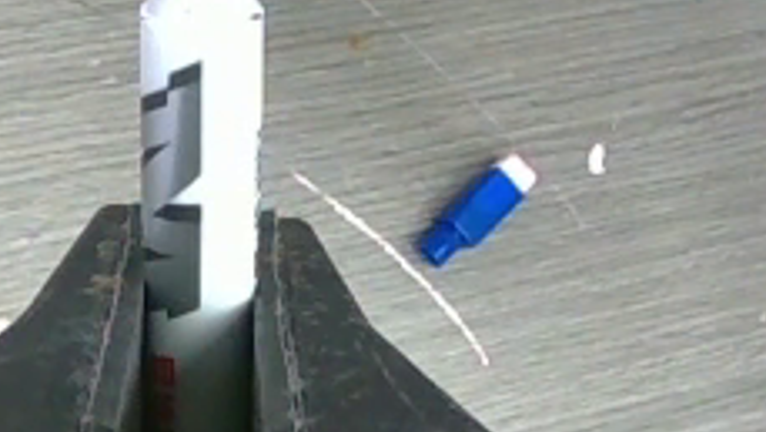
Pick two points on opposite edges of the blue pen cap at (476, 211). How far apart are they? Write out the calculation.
Real size ~ 4.0 cm
Opposite edges: (430, 258), (527, 161)
Apparent size = sqrt((527 - 430)**2 + (258 - 161)**2) = 137 px
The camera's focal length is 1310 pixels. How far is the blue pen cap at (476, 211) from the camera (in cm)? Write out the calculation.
Distance from the camera = focal length * real size / apparent size = 1310 * 4.0 / 137 = 38.2 cm
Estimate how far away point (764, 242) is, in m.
0.41
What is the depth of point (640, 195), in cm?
40.2
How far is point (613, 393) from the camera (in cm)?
38.9
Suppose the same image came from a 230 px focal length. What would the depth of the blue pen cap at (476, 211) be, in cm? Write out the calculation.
Distance from the camera = focal length * real size / apparent size = 230 * 4.0 / 137 = 6.7 cm
